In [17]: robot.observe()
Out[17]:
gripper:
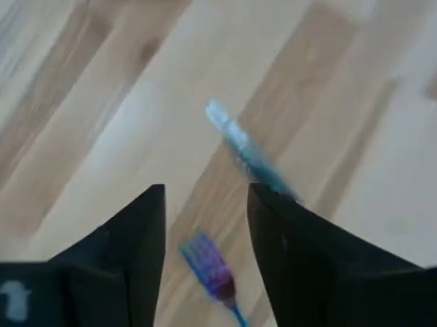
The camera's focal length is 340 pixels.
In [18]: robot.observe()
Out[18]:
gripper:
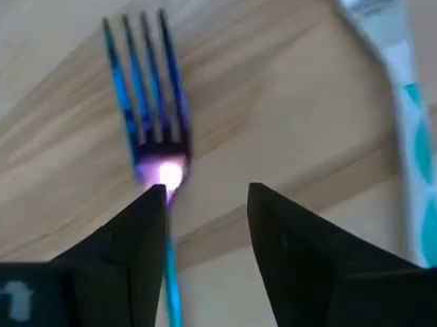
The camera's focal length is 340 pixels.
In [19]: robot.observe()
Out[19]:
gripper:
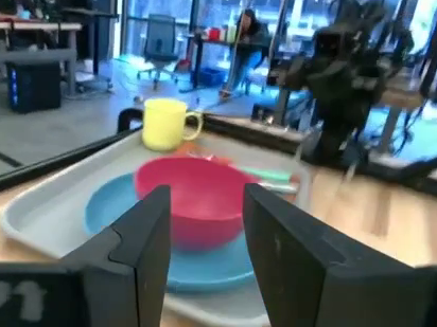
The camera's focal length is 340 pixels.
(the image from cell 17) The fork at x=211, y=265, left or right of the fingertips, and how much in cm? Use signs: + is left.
-1.5

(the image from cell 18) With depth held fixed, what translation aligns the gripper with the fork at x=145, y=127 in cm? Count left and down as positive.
[2.3, -1.4]

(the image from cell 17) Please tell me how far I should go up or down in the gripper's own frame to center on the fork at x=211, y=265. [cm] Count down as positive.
13.0

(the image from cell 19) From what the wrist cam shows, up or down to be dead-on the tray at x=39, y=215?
down

